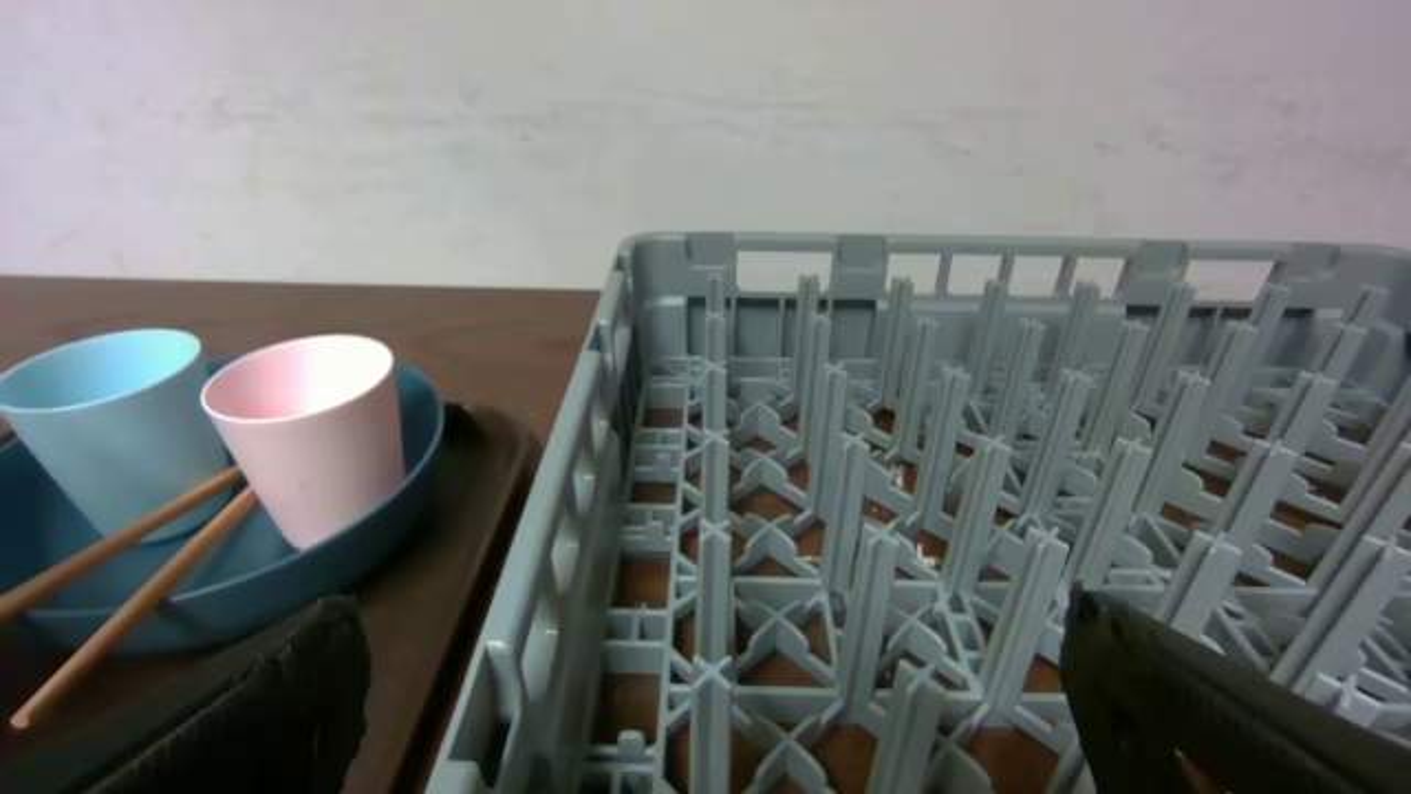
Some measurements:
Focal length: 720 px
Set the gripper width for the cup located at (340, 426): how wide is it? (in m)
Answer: roughly 0.072 m
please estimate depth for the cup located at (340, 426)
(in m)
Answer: roughly 0.292 m
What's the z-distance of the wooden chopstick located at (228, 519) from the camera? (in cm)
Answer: roughly 30.3 cm
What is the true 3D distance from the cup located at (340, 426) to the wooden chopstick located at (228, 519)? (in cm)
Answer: roughly 6.8 cm
